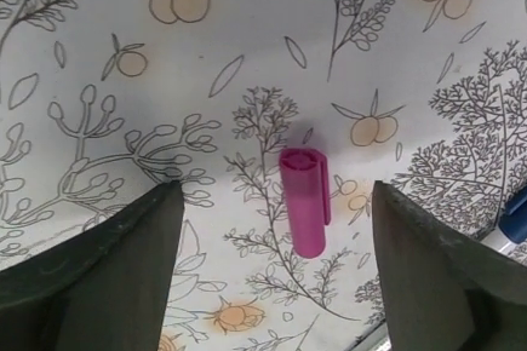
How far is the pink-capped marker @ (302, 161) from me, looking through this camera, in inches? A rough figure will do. 6 inches
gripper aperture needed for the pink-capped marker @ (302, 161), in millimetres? 13 millimetres
